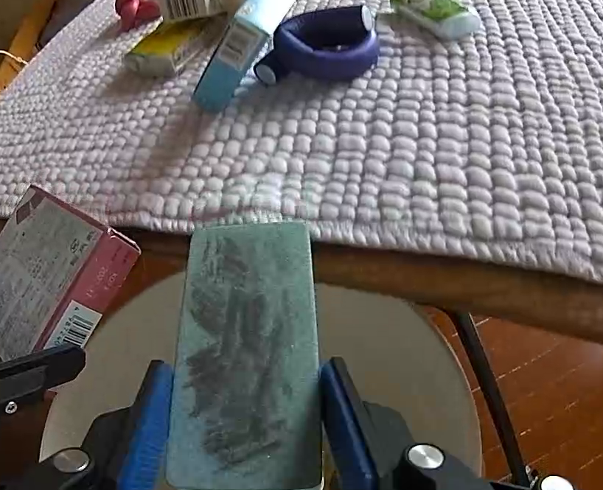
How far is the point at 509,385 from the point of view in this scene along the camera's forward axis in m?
0.895

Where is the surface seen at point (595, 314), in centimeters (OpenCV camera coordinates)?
(12.4, 2.7, 15.8)

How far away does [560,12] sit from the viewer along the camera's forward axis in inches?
10.83

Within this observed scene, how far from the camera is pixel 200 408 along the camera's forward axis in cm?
9.9

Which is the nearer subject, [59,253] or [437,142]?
[59,253]

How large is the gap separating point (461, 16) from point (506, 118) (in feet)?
0.310

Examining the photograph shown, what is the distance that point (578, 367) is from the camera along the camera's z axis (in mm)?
868

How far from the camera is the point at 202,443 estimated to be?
95 millimetres

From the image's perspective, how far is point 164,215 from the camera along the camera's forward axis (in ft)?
0.762

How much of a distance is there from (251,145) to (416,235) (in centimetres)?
10.6

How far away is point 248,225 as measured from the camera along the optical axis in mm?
135

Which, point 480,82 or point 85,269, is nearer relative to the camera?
point 85,269

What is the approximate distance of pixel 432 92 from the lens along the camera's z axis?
24.3 cm

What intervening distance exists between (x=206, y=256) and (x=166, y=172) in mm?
140

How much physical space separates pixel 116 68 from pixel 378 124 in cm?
25.0

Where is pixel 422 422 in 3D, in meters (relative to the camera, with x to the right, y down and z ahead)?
(0.063, 0.088, 0.211)

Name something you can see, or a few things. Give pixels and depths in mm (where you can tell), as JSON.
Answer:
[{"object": "purple ring", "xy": [326, 47]}, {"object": "green-white pack", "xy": [437, 10], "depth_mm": 271}, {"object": "teal box", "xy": [245, 360], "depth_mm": 106}]

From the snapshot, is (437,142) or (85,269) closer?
(85,269)
